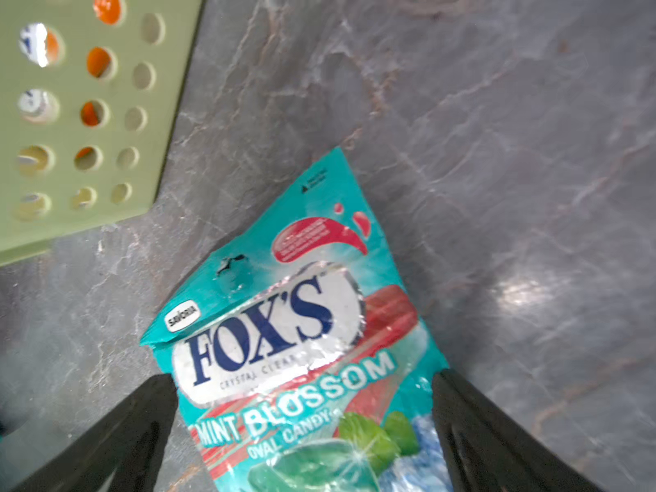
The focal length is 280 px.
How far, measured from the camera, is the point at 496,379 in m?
0.112

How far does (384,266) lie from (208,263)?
0.258 feet

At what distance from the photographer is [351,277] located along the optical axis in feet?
0.327

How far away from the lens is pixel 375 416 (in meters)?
0.106

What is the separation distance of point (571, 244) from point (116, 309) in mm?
222

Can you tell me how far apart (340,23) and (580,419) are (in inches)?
6.12

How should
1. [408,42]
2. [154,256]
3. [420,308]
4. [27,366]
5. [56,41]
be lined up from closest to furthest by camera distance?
1. [56,41]
2. [408,42]
3. [420,308]
4. [154,256]
5. [27,366]

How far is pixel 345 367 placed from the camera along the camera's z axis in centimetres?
10.5

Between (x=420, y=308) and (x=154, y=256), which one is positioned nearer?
(x=420, y=308)

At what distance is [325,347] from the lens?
0.104m

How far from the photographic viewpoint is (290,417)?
0.372ft

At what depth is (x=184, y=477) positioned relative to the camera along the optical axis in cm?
18.1

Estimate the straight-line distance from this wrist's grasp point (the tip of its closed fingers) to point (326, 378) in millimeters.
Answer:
13

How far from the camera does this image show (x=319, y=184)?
0.101 meters

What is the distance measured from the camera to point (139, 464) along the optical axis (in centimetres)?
7.7

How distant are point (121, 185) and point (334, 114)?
0.091 meters

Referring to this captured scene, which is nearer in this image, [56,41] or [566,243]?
[56,41]

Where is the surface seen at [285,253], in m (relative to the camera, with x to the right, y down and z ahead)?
(-0.017, 0.002, 0.106)

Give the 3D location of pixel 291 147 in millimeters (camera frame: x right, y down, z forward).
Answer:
(-15, -37, 110)

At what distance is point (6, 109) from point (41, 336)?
0.214 metres

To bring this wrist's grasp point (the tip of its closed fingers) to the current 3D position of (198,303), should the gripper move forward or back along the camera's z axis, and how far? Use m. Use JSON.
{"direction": "forward", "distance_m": 0.026}

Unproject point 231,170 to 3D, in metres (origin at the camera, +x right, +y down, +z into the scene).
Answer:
(-0.043, -0.031, 0.118)

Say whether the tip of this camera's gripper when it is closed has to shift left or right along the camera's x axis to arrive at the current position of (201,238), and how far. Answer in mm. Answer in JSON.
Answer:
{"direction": "left", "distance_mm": 55}

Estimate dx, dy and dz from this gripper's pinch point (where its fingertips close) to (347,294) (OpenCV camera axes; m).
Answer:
(0.015, -0.032, 0.004)

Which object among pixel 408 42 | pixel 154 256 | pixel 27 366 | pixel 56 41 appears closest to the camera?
pixel 56 41

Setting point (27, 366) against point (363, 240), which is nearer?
point (363, 240)

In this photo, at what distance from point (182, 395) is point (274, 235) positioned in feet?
0.287
